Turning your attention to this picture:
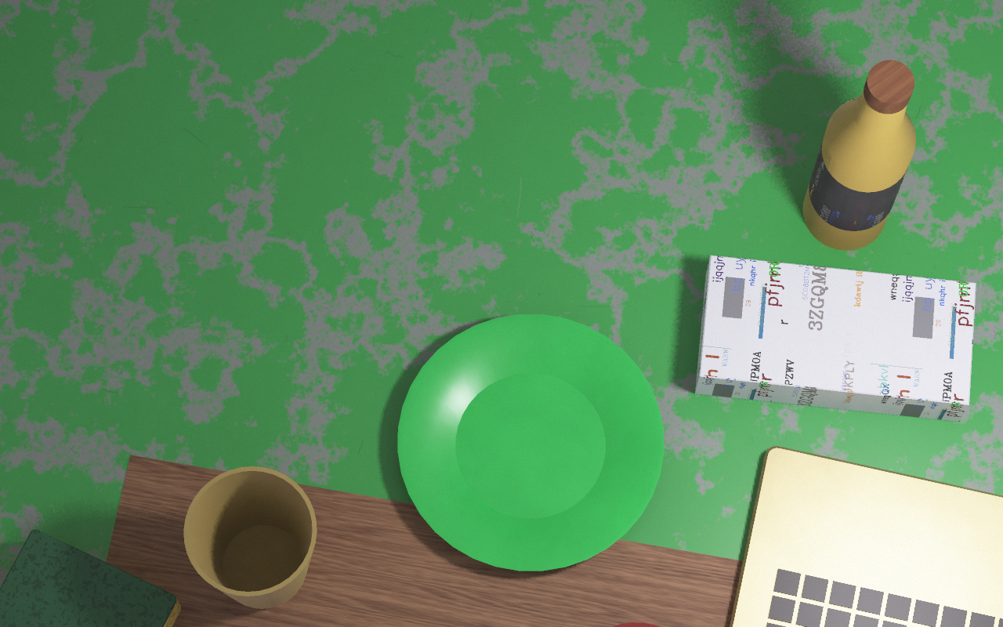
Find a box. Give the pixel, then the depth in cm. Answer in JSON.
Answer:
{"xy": [836, 338], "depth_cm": 180.1}

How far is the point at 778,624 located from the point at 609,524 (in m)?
0.132

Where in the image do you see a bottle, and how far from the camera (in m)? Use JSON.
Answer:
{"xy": [862, 161], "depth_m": 1.723}

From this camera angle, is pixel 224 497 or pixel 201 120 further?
pixel 201 120

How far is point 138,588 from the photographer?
5.757ft

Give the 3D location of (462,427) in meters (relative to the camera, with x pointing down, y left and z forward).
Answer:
(0.079, 0.027, 1.820)

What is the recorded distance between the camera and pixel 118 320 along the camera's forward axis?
6.067 feet

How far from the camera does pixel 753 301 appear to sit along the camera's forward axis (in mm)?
1810

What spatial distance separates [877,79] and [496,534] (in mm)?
405

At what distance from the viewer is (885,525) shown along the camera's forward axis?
1791mm

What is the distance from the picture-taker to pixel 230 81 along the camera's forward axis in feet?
6.256

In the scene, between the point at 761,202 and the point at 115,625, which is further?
the point at 761,202

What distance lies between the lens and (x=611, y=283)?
6.097 ft

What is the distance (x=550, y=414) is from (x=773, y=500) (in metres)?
0.164

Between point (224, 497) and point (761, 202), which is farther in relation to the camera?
point (761, 202)

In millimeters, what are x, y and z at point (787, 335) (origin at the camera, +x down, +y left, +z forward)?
(15, -196, 1802)

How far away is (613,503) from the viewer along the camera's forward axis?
5.890 ft

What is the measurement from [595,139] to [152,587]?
45.2 centimetres

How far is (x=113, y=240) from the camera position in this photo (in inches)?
73.54
